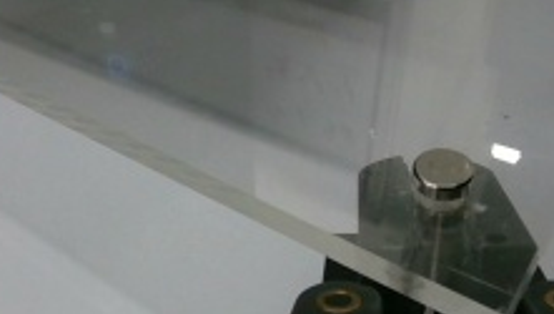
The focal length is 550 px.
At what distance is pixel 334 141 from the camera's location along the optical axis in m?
0.147

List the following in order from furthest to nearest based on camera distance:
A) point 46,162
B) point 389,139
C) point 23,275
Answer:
point 46,162 → point 23,275 → point 389,139

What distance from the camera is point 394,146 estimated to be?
13.9cm

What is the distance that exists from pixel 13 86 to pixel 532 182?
17.6cm

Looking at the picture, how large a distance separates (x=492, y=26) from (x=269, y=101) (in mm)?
72

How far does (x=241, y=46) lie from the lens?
18.4cm

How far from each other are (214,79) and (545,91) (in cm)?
9.9

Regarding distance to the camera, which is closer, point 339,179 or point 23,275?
point 339,179

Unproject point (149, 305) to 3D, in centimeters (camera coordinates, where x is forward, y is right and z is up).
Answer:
(14.5, -3.2, -3.8)

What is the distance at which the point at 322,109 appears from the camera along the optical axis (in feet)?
0.523

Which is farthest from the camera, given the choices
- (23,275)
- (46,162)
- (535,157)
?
(46,162)

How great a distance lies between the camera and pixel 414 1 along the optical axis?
176 mm

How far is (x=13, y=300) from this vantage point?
159 millimetres

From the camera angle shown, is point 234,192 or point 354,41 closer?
point 234,192

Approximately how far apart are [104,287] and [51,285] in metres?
0.016

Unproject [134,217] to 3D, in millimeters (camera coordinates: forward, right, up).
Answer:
(164, -40, -17)

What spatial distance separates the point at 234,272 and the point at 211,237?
0.50 inches

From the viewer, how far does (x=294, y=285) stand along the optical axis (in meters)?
0.134

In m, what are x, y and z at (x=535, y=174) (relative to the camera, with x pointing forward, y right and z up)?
(0.118, 0.059, -0.004)

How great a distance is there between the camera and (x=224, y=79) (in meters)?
0.177

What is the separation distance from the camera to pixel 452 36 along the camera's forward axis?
0.163 metres

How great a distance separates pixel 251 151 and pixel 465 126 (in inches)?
2.28

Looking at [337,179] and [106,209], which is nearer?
[337,179]
